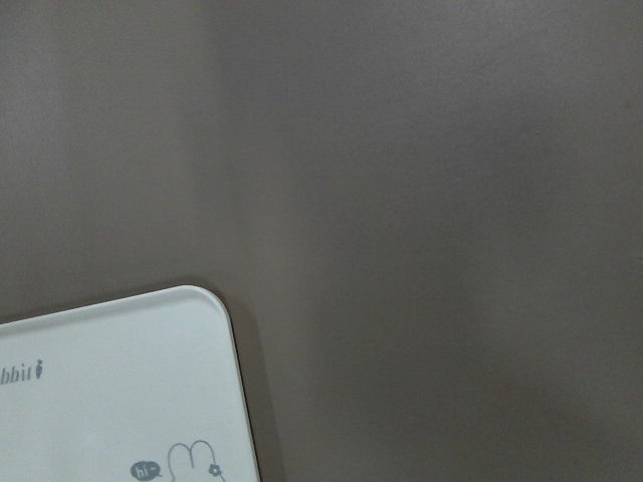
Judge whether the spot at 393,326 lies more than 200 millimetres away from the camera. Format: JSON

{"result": true}

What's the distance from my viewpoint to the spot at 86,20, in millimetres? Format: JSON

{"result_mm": 405}

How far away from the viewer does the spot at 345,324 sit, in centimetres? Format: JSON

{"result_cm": 33.7}

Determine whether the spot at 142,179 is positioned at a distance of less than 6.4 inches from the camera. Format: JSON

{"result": false}

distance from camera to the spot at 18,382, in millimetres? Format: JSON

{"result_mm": 415}

